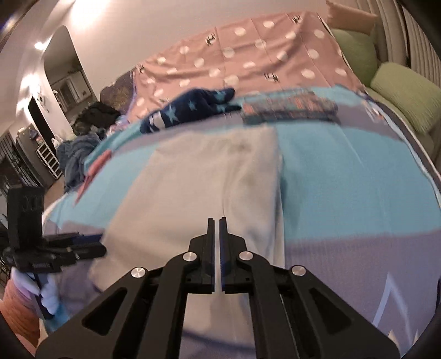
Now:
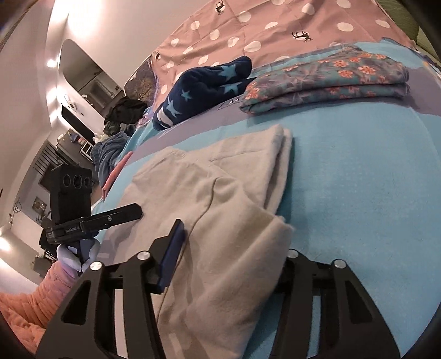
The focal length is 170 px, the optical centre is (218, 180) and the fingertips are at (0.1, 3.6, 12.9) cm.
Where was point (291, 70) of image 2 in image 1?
[270, 101]
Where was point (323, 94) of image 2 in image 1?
[287, 115]
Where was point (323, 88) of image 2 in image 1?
[286, 112]
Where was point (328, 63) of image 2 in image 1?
[291, 99]
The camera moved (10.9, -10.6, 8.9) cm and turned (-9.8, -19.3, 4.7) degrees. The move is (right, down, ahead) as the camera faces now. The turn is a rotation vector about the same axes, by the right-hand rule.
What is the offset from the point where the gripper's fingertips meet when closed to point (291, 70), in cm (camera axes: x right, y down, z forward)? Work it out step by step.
Same point in image 1: (270, 101)
Lens distortion: too large to triangulate
Estimated depth ≈ 15.7 cm
Right of the camera ≈ 8.6 cm
Down from the camera ≈ -13.0 cm
From the fingertips = (right, down, depth) - fingertips = (8.6, -13.0, 15.7) - (0.1, 3.6, 12.9) = (8.5, -16.6, 2.8) cm
Is that point where the fingertips would close? no
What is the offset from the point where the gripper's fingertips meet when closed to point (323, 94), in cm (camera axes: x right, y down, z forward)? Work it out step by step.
Same point in image 1: (287, 115)
Lens distortion: too large to triangulate
Estimated depth ≈ 12.9 cm
Right of the camera ≈ 10.4 cm
Down from the camera ≈ -8.4 cm
From the fingertips = (right, down, depth) - fingertips = (10.4, -8.4, 12.9) - (0.1, 3.6, 12.9) = (10.3, -12.0, 0.0) cm
Is that point where the fingertips would close? no
